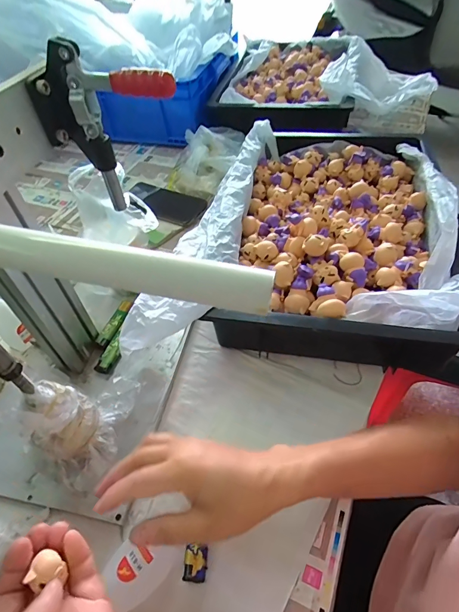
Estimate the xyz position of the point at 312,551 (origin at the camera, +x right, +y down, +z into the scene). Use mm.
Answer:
(76, 225, 330)

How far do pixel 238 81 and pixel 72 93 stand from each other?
26.73 inches

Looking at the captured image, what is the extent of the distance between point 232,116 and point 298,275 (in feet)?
1.77

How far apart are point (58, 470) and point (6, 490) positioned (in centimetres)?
5.9

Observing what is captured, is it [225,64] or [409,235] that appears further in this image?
[225,64]

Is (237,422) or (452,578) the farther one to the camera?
(237,422)

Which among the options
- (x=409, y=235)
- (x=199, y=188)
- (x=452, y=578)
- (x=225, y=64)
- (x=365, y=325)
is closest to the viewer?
(x=452, y=578)

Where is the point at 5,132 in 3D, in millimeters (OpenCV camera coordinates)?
(-183, -142, 295)

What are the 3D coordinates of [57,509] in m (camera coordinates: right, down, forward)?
(-0.171, 0.202, 0.358)

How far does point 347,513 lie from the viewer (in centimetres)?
35.3

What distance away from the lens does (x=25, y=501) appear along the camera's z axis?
1.187ft

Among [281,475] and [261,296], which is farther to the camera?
[281,475]

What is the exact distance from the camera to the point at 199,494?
26.9 cm

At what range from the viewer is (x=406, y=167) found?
0.61m

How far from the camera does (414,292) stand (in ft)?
1.23

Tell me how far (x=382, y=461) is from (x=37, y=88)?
17.42 inches

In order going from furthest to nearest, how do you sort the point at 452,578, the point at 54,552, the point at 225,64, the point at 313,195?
the point at 225,64
the point at 313,195
the point at 452,578
the point at 54,552

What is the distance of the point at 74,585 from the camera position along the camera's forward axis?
252 mm

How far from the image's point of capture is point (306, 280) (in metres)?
0.43

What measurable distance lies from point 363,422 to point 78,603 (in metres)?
0.31

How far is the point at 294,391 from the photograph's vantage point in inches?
17.15

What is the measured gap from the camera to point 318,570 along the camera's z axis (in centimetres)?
32.2

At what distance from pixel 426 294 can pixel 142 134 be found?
75.7cm
